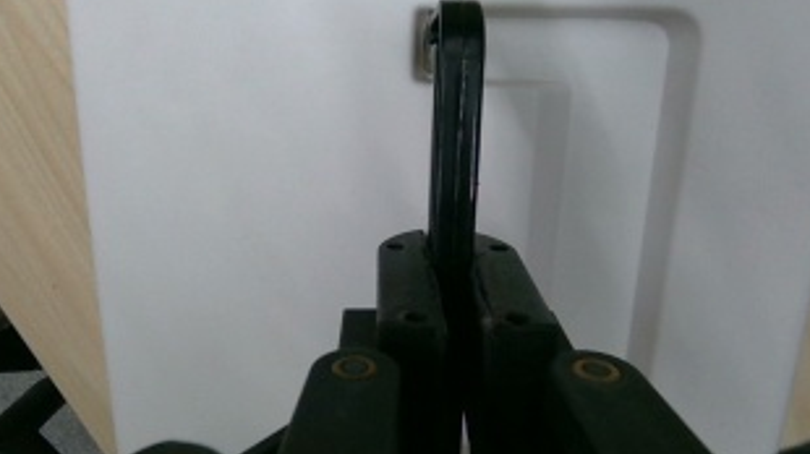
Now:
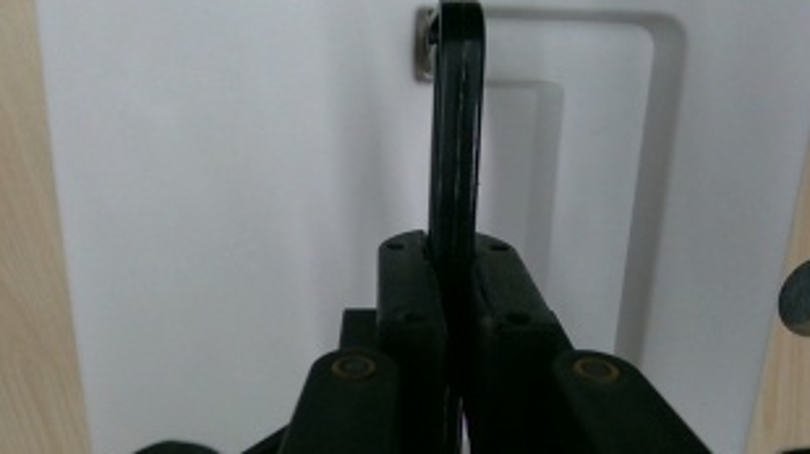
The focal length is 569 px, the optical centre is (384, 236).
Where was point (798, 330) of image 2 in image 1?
out of view
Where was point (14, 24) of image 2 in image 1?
out of view
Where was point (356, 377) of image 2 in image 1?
on the gripper
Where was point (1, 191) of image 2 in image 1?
out of view
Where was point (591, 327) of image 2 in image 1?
out of view
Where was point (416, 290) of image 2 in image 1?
on the gripper
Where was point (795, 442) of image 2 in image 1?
out of view
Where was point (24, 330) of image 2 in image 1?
out of view
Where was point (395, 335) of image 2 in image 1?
on the gripper
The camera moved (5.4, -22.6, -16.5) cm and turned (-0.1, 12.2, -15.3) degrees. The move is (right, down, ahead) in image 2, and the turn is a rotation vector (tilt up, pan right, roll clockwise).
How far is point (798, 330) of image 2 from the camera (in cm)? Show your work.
Match in image 1: out of view, so can't triangulate
Depth ≈ 33.0 cm
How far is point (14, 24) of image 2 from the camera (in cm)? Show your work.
Match in image 1: out of view, so can't triangulate
Depth ≈ 26.5 cm
